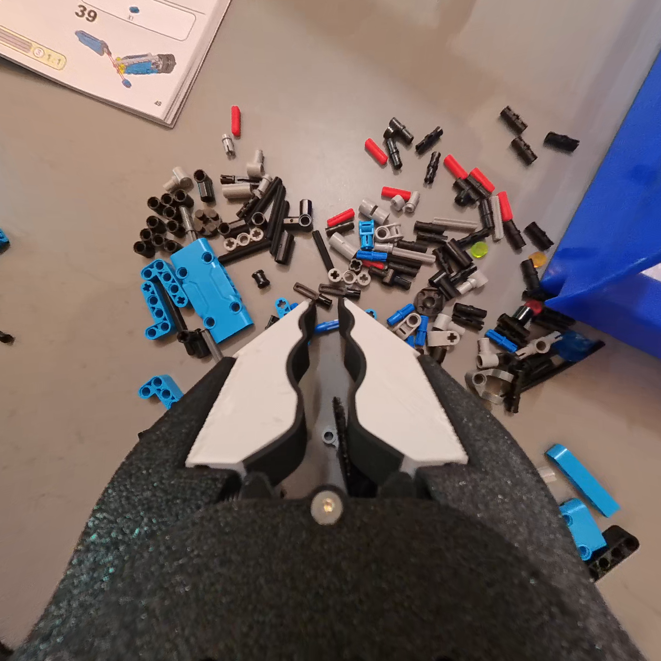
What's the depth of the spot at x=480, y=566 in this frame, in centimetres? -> 4.4 centimetres
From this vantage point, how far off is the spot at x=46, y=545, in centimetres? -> 15.6 centimetres
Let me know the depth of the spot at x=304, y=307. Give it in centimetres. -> 12.4 centimetres
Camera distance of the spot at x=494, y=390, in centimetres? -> 14.7 centimetres
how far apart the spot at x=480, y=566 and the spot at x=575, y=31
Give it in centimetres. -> 25.9 centimetres
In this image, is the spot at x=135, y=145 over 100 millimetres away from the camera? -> Yep
